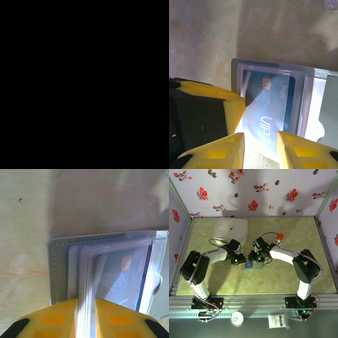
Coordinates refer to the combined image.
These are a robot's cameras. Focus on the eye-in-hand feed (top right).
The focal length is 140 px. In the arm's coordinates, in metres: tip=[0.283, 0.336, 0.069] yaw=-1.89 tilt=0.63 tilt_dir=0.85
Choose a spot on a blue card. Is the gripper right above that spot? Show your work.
Blue card: pixel (268, 102)
Where the gripper would land: (286, 115)
Error right in the image ~ -0.019 m
Error up in the image ~ 0.010 m
Image right, in the arm's axes = (cos(yaw), sin(yaw)) = (cos(-1.89), sin(-1.89)) = (-0.314, -0.949)
Image up, in the arm's axes = (-sin(yaw), cos(yaw)) = (0.949, -0.314)
Move = error right * image right + error up * image up = -0.019 * (-0.314, -0.949) + 0.010 * (0.949, -0.314) = (0.015, 0.015) m
New position = tip + move = (0.283, 0.336) + (0.015, 0.015) = (0.298, 0.351) m
Distance to move = sqrt(0.015**2 + 0.015**2) = 0.021 m
Lined up (within 0.02 m)? 0.021 >= 0.02, so no
